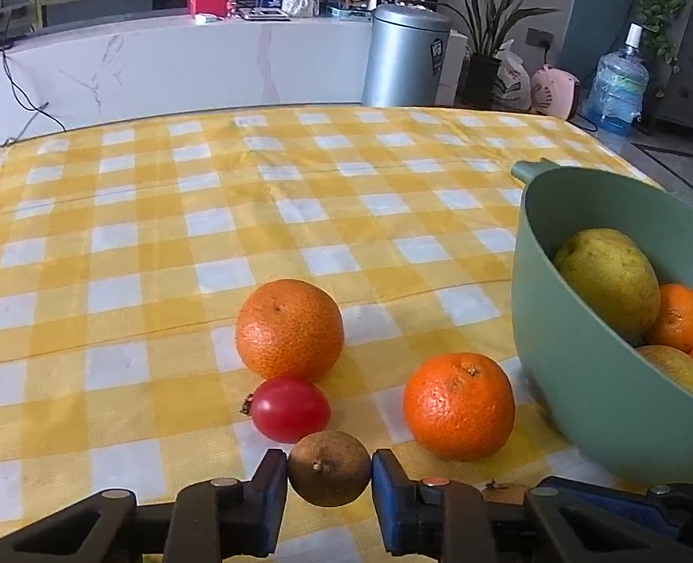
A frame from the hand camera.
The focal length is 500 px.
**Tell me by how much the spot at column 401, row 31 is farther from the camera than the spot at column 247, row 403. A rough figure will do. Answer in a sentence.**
The spot at column 401, row 31 is farther by 123 centimetres.

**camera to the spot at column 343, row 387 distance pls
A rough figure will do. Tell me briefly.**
Close to 22 centimetres.

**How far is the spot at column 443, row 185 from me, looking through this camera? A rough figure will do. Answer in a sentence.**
Its depth is about 40 centimetres.

